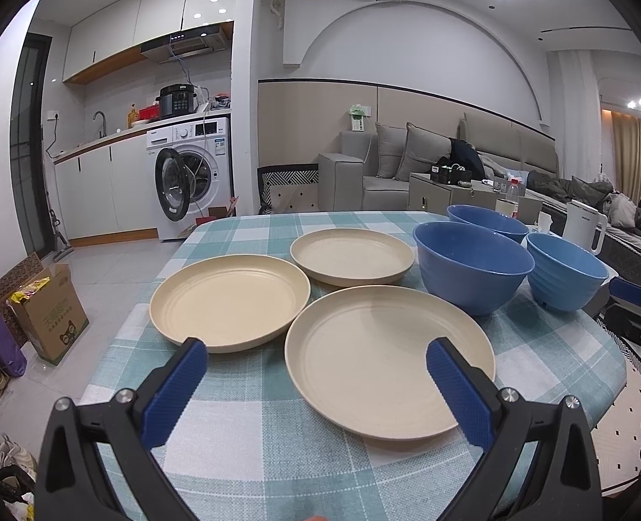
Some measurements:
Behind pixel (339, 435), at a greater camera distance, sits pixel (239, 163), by 1460 millimetres.
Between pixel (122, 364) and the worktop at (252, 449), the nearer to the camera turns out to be the worktop at (252, 449).
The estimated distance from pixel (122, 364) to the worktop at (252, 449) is 171 millimetres.
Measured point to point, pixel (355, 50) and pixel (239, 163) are 1513 millimetres apart.
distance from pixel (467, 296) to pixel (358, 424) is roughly 177 millimetres
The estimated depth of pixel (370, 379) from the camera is 211 millimetres.
